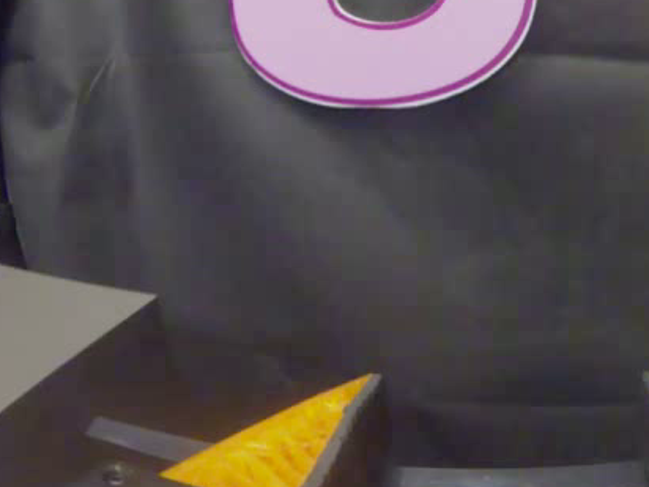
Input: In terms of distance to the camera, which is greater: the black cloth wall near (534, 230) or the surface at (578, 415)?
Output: the surface at (578, 415)
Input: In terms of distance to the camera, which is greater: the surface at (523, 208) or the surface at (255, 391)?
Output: the surface at (255, 391)
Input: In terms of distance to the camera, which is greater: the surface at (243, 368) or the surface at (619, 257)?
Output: the surface at (243, 368)
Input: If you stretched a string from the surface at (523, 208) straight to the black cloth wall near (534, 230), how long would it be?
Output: around 2.1 cm
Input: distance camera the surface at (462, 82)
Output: around 32.3 cm
